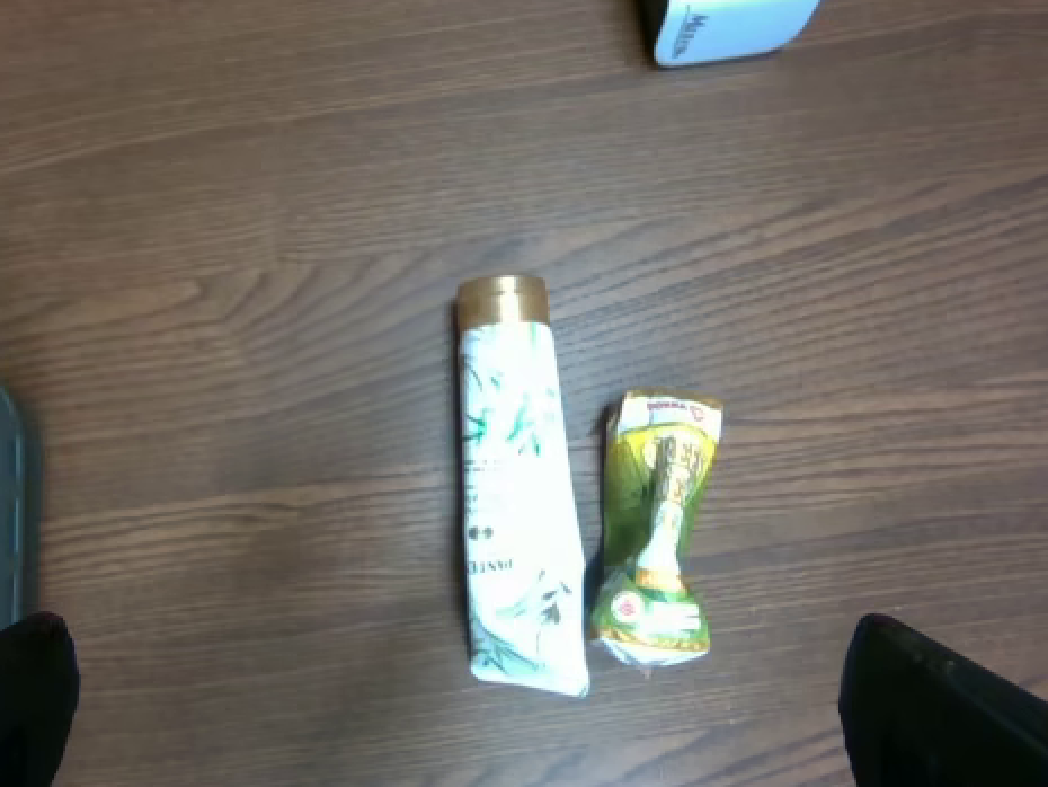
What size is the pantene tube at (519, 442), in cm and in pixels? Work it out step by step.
Real size ≈ 20.4 cm
Edges: (513, 275), (529, 685)
Size in pixels = √((529 − 513)² + (685 − 275)²) = 410 px
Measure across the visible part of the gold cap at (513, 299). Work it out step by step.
Real size ≈ 4.7 cm
Edges: (456, 305), (546, 297)
Size in pixels = √((546 − 456)² + (305 − 297)²) = 90 px
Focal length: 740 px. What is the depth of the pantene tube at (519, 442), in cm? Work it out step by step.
Distance = focal length × real size ÷ size in pixels = 740 × 20.4 ÷ 410 = 36.8 cm
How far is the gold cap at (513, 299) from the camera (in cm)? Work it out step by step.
Distance = focal length × real size ÷ size in pixels = 740 × 4.7 ÷ 90 = 38.6 cm
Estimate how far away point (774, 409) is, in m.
0.415
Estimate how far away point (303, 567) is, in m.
0.400
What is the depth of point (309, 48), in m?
0.437
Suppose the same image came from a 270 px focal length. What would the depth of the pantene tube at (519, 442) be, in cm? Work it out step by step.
Distance = focal length × real size ÷ size in pixels = 270 × 20.4 ÷ 410 = 13.4 cm
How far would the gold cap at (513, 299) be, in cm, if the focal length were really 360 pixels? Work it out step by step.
Distance = focal length × real size ÷ size in pixels = 360 × 4.7 ÷ 90 = 18.8 cm
